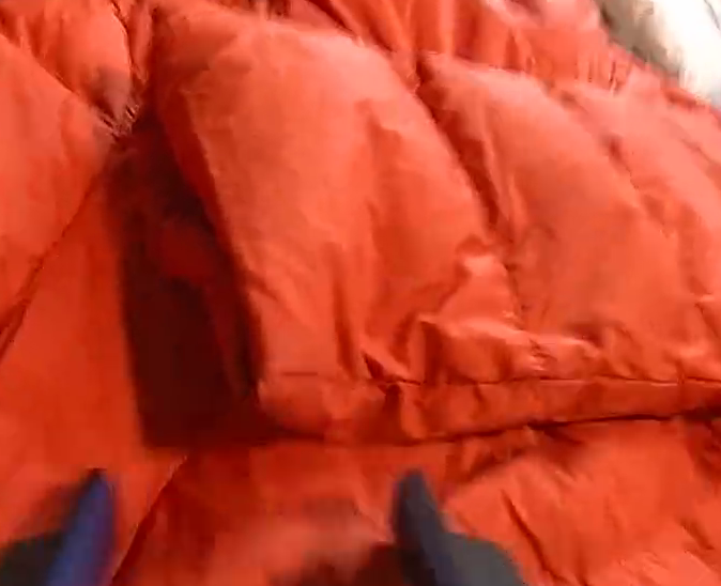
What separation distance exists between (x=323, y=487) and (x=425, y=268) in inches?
2.03

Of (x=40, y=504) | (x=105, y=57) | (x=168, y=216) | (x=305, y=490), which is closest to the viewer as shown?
(x=40, y=504)

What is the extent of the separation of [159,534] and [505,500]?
0.240 feet

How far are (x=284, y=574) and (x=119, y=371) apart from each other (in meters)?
0.054

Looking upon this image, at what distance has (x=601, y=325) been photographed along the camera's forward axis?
0.160m

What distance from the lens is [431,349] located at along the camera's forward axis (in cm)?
13.8

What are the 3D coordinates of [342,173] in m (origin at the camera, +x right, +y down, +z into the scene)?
(-0.004, -0.027, 0.147)

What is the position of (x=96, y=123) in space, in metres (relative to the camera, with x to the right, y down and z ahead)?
(-0.077, -0.051, 0.181)

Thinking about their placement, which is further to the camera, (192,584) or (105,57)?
(105,57)

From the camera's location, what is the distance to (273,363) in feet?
0.402

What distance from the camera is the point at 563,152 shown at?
0.611 feet

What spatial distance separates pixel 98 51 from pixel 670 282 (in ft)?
0.645

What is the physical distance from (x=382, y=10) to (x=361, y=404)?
0.642 feet

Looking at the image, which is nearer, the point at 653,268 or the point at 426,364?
the point at 426,364

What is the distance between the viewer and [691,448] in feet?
0.587

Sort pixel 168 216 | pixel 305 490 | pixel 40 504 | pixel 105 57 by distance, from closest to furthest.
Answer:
pixel 40 504 < pixel 305 490 < pixel 168 216 < pixel 105 57

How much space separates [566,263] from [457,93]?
60mm

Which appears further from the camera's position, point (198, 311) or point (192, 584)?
point (198, 311)

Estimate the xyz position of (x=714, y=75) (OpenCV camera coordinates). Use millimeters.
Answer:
(489, -292, 772)

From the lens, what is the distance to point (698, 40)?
0.746 metres

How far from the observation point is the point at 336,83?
6.35 inches

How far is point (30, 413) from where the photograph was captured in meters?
0.115

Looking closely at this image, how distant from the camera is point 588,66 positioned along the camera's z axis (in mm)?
333
